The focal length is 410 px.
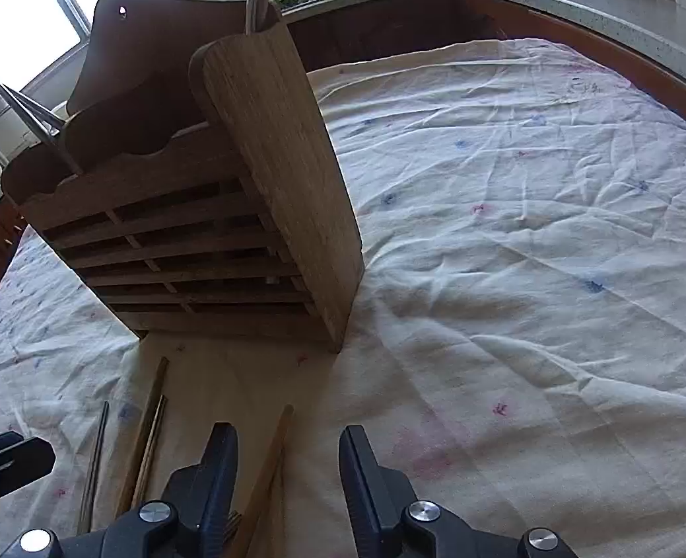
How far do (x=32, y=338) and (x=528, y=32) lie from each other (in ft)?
2.801

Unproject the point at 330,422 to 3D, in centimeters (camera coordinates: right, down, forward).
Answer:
(-0.4, 5.9, 16.0)

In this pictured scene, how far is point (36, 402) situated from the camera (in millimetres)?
218

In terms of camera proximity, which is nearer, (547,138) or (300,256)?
(300,256)

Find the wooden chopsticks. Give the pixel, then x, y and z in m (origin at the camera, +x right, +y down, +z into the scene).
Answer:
(256, 511), at (-0.032, 0.090, 0.137)

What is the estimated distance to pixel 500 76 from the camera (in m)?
0.350

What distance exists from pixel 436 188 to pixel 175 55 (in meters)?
0.169

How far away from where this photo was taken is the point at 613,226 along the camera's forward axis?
0.187m

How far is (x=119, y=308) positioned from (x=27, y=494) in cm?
13.5

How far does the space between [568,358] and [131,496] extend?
0.205 metres

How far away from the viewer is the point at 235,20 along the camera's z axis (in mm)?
137

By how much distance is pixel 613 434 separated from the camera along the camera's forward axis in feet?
0.394

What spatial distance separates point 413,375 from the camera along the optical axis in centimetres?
16.5

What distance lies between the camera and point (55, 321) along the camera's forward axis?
0.283 meters

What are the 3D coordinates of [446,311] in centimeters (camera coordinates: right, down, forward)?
(4.8, 1.4, 18.3)

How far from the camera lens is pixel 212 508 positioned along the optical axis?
2.96 inches

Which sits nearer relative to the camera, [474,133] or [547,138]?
[547,138]

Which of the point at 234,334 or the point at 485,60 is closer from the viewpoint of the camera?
the point at 234,334
